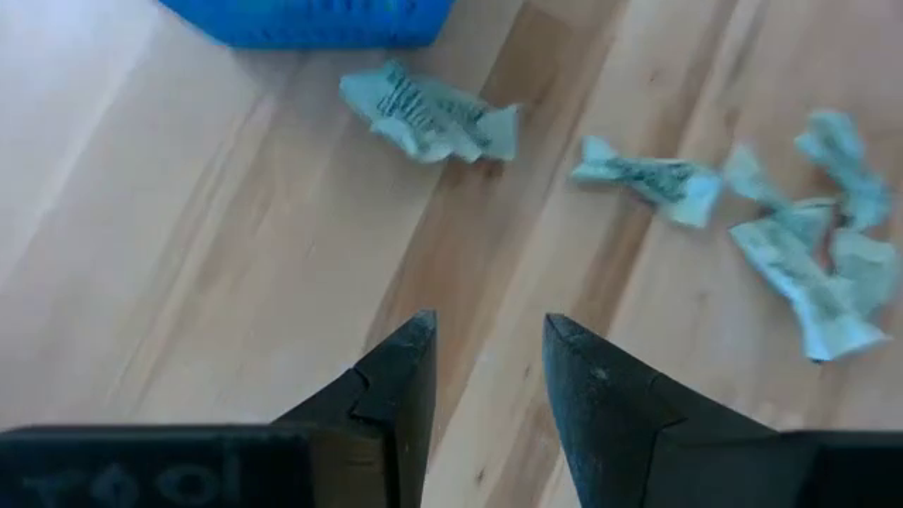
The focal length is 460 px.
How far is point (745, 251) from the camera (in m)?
0.19
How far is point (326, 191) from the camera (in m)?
0.19
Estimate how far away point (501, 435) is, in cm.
17.8
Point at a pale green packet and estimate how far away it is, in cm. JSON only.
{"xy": [428, 115], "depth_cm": 17.6}
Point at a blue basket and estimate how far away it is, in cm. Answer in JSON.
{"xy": [251, 23], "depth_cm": 16.6}
